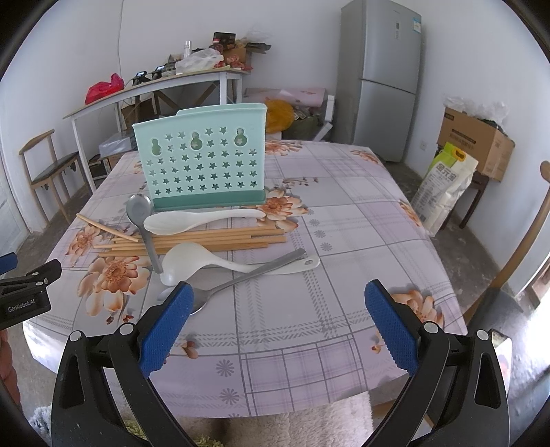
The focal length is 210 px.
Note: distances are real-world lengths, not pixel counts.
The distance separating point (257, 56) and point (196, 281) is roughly 217.9 centimetres.
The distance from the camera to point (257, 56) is 155.9 centimetres.
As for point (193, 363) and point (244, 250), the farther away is point (244, 250).
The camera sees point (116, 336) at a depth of 5.3 centimetres.
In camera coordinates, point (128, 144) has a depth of 104.1 centimetres.
